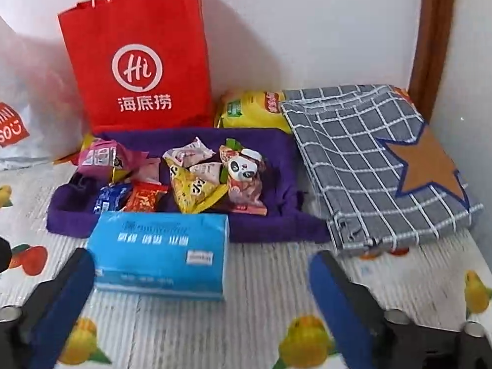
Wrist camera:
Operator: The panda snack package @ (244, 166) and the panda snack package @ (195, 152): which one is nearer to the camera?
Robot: The panda snack package @ (244, 166)
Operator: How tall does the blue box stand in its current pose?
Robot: 6.1 centimetres
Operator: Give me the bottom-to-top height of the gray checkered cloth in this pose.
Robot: 8.0 centimetres
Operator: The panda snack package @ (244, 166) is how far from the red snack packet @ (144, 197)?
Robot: 14.3 centimetres
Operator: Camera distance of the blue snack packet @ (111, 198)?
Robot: 41.8 centimetres
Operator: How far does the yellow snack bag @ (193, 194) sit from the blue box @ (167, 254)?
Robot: 9.7 centimetres
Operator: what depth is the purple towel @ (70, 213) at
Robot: 38.9 centimetres
